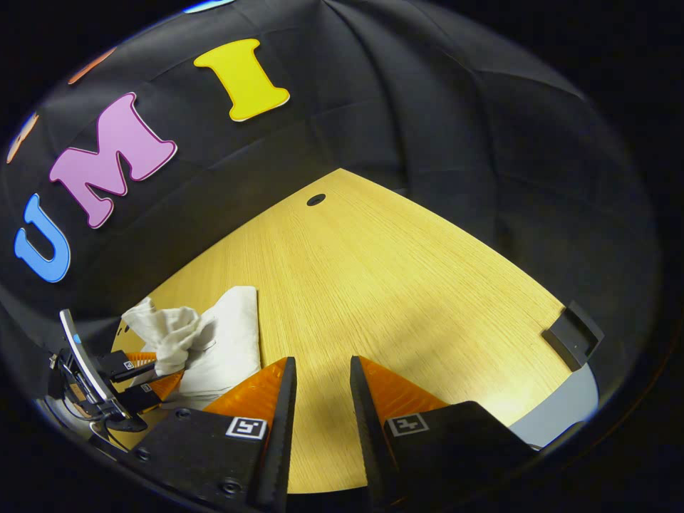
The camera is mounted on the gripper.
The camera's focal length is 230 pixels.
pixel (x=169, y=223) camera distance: 20.3 inches
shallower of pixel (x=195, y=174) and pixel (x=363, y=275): Pixel (x=363, y=275)
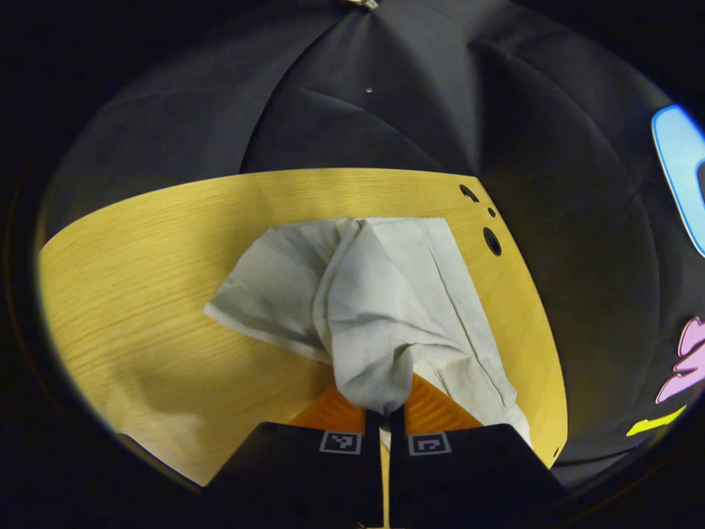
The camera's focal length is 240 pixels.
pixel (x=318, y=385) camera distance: 4.7 inches
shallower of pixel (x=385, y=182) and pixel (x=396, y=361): Pixel (x=396, y=361)
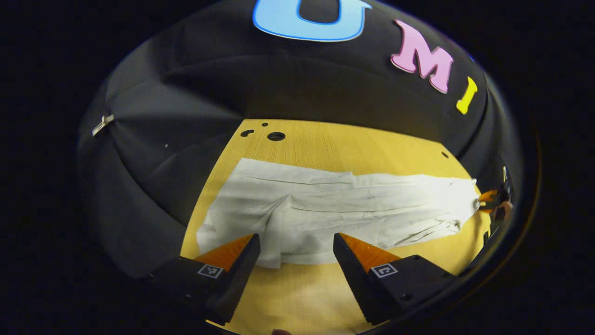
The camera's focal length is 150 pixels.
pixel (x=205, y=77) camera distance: 12.1 inches
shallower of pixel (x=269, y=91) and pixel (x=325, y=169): Pixel (x=325, y=169)
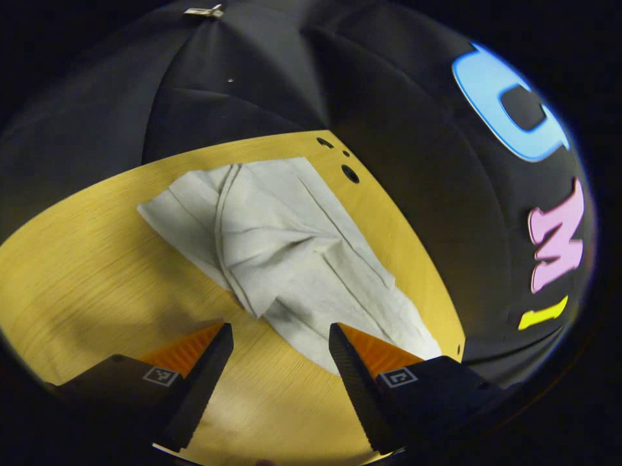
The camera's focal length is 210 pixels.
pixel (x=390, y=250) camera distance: 15.0 inches
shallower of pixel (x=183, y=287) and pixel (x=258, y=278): Pixel (x=183, y=287)
